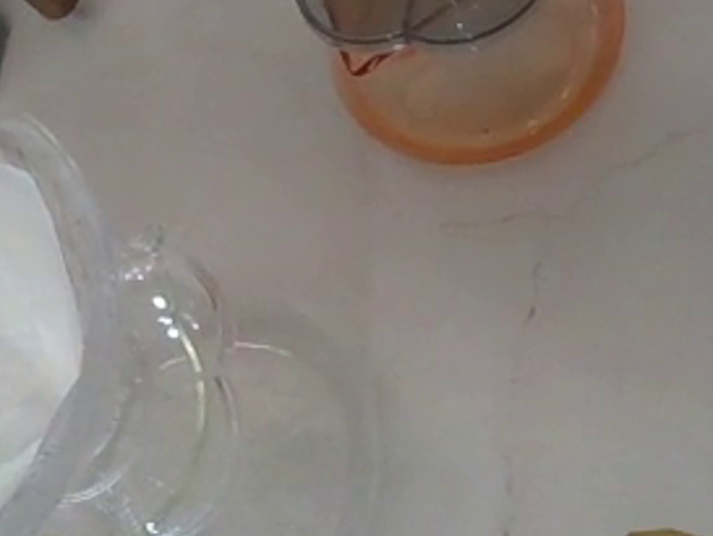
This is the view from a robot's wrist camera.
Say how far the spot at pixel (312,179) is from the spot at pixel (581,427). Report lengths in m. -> Around 0.130 metres.
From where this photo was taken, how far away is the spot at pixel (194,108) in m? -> Around 0.405 metres.
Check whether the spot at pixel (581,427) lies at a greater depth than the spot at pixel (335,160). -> No.
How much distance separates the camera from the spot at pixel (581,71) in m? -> Around 0.361 metres.
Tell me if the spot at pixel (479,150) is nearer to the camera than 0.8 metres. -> Yes.
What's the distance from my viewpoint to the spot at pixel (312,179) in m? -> Around 0.382 metres.
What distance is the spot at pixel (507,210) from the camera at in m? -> Around 0.359 metres.
